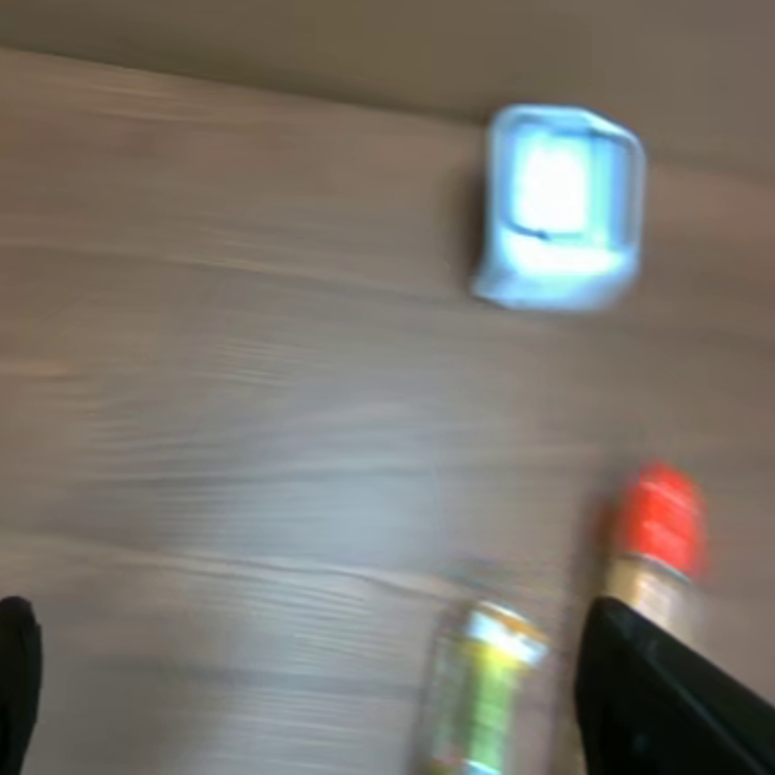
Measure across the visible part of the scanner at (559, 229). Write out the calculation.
True size ≈ 14.6 cm
Edge pixels: (553, 308), (570, 108)
Size in the image = √((570 − 553)² + (308 − 108)²) = 201 px
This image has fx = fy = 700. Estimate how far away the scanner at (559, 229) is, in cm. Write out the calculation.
Distance = focal length × true size ÷ size in the image = 700 × 14.6 ÷ 201 = 50.8 cm
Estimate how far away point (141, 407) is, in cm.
49.7
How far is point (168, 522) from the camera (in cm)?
47.8
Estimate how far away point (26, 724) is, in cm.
9.1
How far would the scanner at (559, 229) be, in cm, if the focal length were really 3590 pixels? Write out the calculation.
Distance = focal length × true size ÷ size in the image = 3590 × 14.6 ÷ 201 = 260.8 cm
